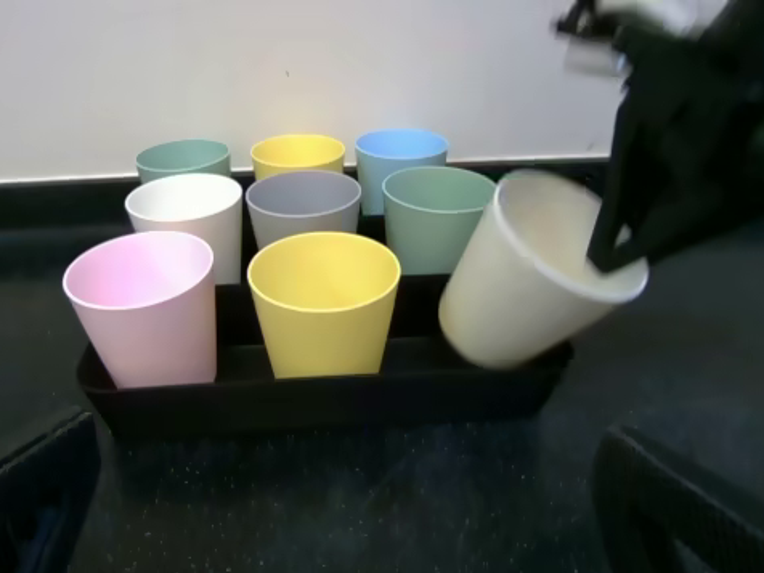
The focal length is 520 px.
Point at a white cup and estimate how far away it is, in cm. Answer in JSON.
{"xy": [533, 268], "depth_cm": 22.5}
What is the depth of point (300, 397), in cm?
27.1
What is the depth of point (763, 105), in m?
0.16
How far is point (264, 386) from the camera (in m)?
0.26
